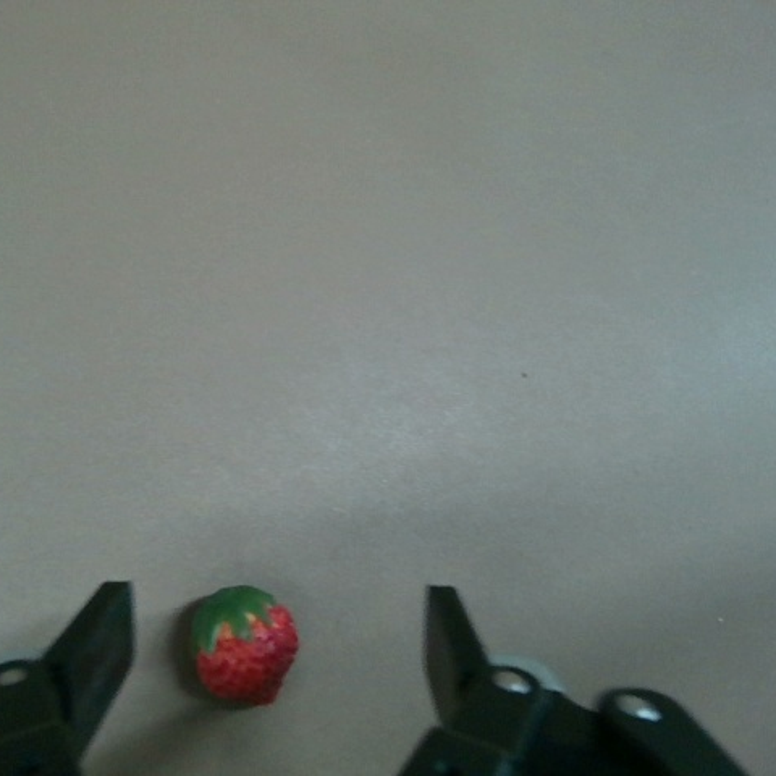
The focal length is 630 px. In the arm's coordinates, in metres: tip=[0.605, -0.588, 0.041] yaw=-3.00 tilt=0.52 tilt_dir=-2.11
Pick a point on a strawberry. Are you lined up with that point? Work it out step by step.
Strawberry: at (243, 631)
Where the gripper would land: (264, 629)
Gap right in the image ≈ -0.006 m
Gap up in the image ≈ 0.000 m
Image right, in the arm's axes = (cos(yaw), sin(yaw)) = (cos(-3.00), sin(-3.00)) = (-0.990, -0.141)
Image up, in the arm's axes = (-sin(yaw), cos(yaw)) = (0.141, -0.990)
Move = gap right × image right + gap up × image up = -0.006 × (-0.990, -0.141) + 0.000 × (0.141, -0.990) = (0.006, 0.001) m
Goal = tip + move = (0.605, -0.588) + (0.006, 0.001) = (0.611, -0.587) m
Length of the move = √(0.006² + 0.001²) = 0.006 m
Lined up (within 0.02 m)? 0.006 < 0.02, so yes
